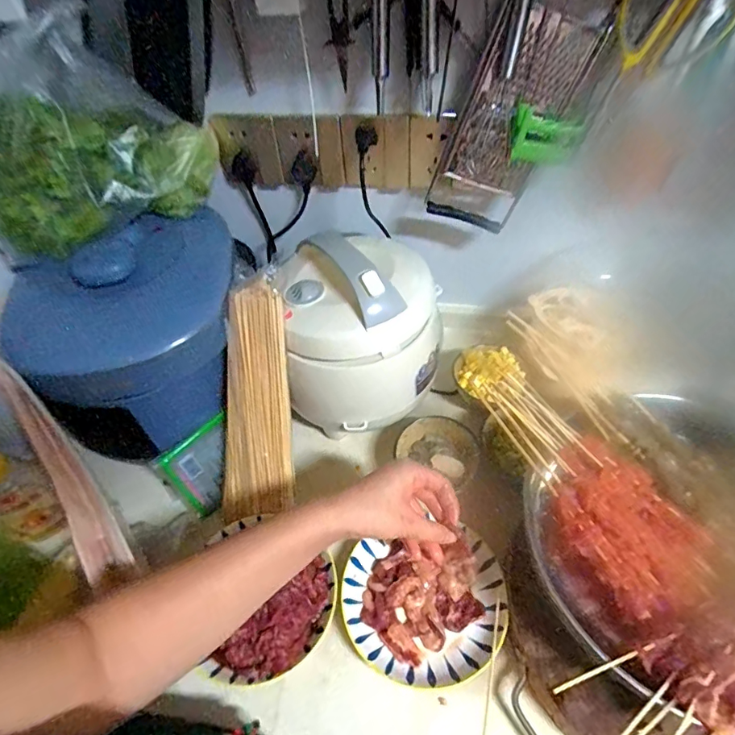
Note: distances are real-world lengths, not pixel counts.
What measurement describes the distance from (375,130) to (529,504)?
45.6 centimetres

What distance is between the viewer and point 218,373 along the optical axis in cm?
56.1

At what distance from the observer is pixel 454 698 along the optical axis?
0.46 metres

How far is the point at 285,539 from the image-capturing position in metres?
0.40

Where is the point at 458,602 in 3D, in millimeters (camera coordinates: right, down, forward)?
(102, 261, 517)

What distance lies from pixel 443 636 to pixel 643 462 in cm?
27.8

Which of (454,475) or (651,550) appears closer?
(651,550)

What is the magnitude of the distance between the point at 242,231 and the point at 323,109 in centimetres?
24.2

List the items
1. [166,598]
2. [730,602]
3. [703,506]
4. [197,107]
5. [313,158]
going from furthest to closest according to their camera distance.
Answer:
1. [313,158]
2. [197,107]
3. [703,506]
4. [730,602]
5. [166,598]

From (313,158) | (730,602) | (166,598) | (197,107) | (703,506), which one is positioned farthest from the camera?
(313,158)

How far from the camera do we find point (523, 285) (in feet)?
2.29

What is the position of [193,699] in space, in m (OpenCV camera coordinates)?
(-0.176, 0.336, 0.471)

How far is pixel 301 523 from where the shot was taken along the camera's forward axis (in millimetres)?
406

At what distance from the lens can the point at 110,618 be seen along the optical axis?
34.0 cm

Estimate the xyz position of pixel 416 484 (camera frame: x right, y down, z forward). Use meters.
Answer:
(0.046, 0.110, 0.438)

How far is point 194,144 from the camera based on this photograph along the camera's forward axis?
56.4cm

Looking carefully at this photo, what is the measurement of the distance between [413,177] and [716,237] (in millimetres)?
381

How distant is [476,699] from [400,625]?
0.318 ft

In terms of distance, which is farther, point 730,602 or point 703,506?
point 703,506

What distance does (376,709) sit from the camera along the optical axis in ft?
1.54

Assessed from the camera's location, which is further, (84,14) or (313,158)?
(313,158)

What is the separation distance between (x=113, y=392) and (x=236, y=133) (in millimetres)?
349

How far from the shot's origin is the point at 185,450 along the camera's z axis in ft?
1.89
